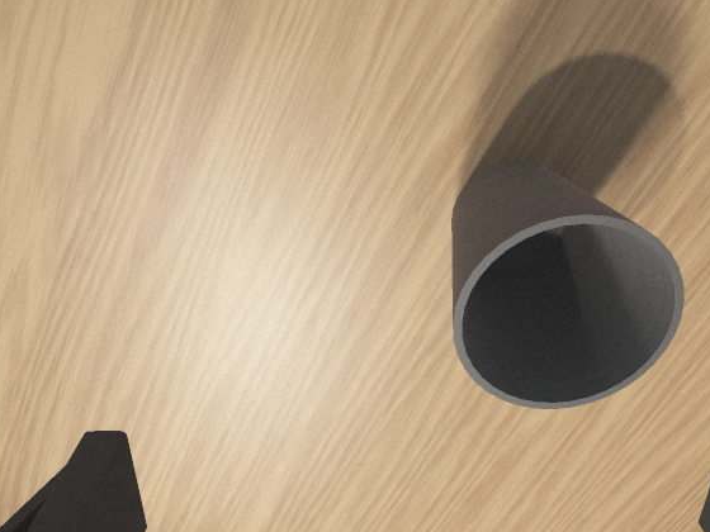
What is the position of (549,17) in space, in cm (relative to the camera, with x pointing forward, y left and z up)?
(23.2, -7.4, 9.5)

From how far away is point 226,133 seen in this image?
0.832 feet

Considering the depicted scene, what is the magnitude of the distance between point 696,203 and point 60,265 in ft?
0.934

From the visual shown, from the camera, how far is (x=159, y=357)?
1.009ft

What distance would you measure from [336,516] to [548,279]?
195 mm

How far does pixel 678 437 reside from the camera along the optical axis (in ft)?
1.105

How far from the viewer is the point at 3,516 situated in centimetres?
36.0

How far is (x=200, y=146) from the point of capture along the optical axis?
0.256 m

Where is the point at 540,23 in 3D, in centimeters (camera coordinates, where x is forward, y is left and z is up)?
(23.3, -7.1, 9.3)

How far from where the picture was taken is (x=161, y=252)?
0.918ft

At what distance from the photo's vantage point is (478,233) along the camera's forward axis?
0.208 m

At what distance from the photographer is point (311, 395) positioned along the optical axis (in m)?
0.320

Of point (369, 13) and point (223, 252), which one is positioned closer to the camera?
point (369, 13)

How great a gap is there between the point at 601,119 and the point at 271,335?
0.581ft

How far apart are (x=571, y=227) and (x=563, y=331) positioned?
49 mm
